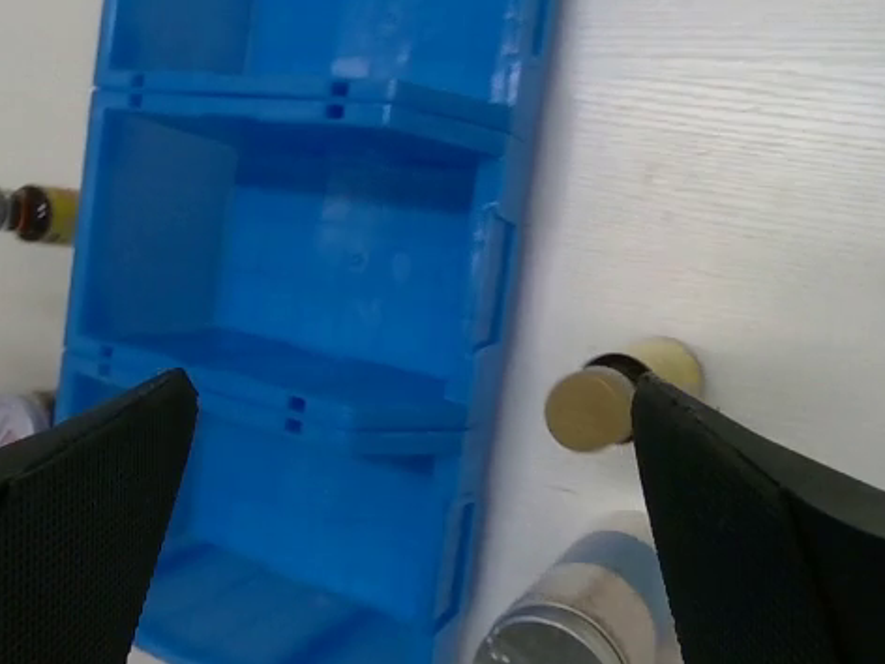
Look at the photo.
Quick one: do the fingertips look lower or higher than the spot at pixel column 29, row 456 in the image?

Higher

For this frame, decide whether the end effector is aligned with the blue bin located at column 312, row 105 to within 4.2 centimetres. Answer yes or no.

No

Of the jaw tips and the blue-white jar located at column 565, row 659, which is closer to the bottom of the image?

The blue-white jar located at column 565, row 659

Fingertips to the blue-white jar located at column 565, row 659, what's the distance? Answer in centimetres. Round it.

16 centimetres

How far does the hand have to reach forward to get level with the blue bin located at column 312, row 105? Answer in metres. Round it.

0.22 metres

